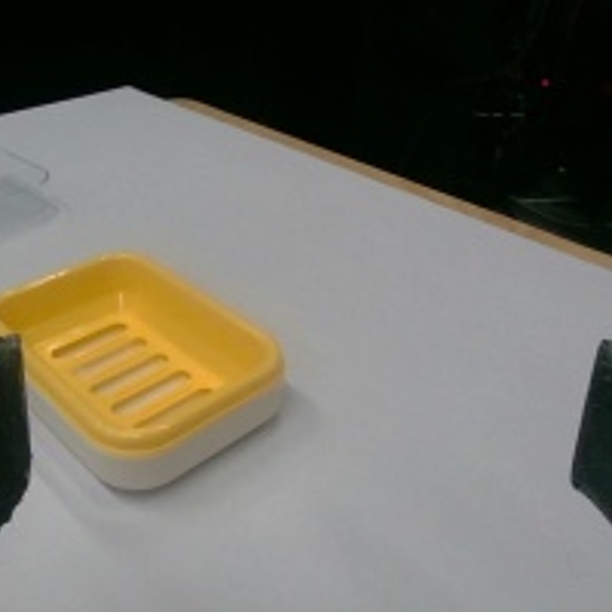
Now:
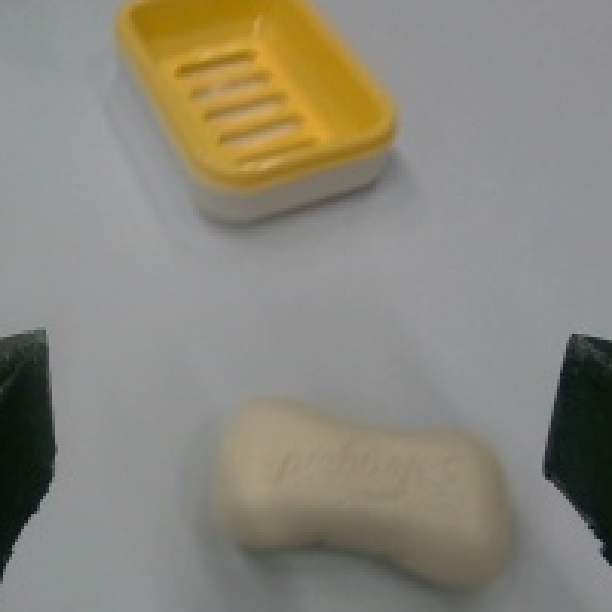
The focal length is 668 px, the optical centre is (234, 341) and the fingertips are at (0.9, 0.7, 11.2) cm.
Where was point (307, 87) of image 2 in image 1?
[185, 344]
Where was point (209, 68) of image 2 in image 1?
[84, 345]
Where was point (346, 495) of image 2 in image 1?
out of view
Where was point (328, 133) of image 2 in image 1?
[219, 380]
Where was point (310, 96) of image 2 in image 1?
[191, 352]
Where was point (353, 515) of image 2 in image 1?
out of view
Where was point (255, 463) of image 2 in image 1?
out of view
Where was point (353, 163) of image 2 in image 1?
[253, 401]
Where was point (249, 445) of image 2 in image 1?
out of view
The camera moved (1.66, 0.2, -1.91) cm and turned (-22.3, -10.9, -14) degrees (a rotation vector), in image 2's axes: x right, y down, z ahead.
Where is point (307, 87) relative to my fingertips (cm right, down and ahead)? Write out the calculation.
Match in image 1: (185, 344)
Lens distortion: small
With the camera's turn undone = (185, 344) rotated by (22.3, 10.9, 14) degrees = (349, 75)
Shift in x = 349 − 307 = 42 px
Pixels from centre = 349 − 234 = 115 px
Depth = (focal length × move right − pixels from centre × move ahead) ÷ shift = (668 × 1.66 − 115 × (-1.91)) ÷ 42 = (1108.88 − (-219.65)) ÷ 42 = 1328.53 ÷ 42 = 31.6 cm
Right of the camera ≈ 3.5 cm
Down from the camera ≈ -12.2 cm
Offset = (right, down, depth) − fingertips = (3.5, -12.2, 31.6) − (0.9, 0.7, 11.2) = (2.6, -12.9, 20.4) cm
Between the fingers? no
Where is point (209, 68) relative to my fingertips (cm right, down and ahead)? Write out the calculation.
Match in image 1: (84, 345)
Lens distortion: small
With the camera's turn undone = (84, 345) rotated by (22.3, 10.9, 14) degrees = (244, 53)
Shift in x = 244 − 209 = 35 px
Pixels from centre = 244 − 234 = 10 px
Depth = (focal length × move right − pixels from centre × move ahead) ÷ shift = (668 × 1.66 − 10 × (-1.91)) ÷ 35 = (1108.88 − (-19.1)) ÷ 35 = 1127.98 ÷ 35 = 32.2 cm
Right of the camera = (x − centre x) × depth ÷ focal length = (209 − 234) × 32.2 ÷ 668 = -1.2 cm
Down from the camera = (y − centre y) × depth ÷ focal length = (68 − 341) × 32.2 ÷ 668 = -13.2 cm
Offset = (right, down, depth) − fingertips = (-1.2, -13.2, 32.2) − (0.9, 0.7, 11.2) = (-2.1, -13.9, 21.0) cm
Between the fingers? no
